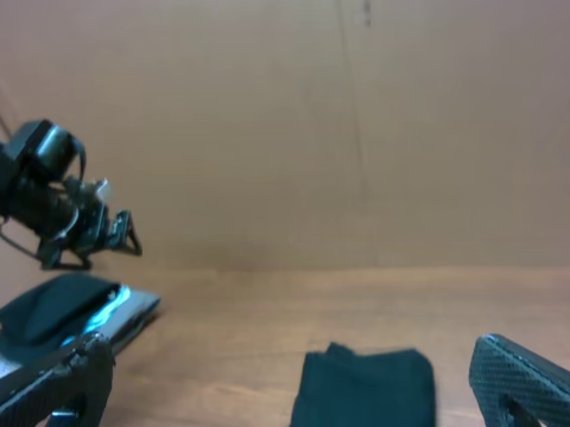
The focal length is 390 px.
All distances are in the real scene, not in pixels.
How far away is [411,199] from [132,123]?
66.6 centimetres

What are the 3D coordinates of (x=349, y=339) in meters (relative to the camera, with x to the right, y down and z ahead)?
(0.122, 0.237, 0.720)

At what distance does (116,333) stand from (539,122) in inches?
36.02

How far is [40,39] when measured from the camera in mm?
876

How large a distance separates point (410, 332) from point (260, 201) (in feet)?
1.445

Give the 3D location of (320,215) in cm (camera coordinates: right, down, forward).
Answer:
(8.2, 0.4, 89.8)

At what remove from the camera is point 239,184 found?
0.918m

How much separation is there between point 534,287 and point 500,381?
0.799 metres

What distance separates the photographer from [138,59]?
2.738ft

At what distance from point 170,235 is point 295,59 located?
1.909ft

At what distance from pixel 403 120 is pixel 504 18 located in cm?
22.8

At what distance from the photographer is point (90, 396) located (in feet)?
0.283

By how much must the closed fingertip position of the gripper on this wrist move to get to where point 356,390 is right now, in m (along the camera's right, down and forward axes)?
(0.102, 0.221, 0.456)

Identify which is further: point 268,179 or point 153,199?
point 153,199

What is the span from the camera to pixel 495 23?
0.627 m

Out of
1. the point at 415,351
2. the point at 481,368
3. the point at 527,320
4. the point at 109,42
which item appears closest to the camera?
the point at 481,368

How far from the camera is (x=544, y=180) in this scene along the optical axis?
0.723m

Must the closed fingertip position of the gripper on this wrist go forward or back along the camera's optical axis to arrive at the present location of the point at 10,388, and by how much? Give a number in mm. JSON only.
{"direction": "back", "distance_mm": 30}

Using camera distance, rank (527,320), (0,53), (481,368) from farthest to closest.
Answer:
(0,53), (527,320), (481,368)

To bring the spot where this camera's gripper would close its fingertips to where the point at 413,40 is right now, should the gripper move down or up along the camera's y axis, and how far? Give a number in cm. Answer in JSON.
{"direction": "up", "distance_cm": 34.0}

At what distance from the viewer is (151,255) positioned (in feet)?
3.662

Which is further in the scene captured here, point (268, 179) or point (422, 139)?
point (268, 179)

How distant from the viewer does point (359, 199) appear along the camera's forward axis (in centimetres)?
85.1

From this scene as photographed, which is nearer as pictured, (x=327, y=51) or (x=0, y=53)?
(x=327, y=51)

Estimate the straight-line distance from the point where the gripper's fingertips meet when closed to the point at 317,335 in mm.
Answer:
690

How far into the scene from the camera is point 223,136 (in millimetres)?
867

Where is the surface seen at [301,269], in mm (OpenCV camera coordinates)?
(41, 143, 979)
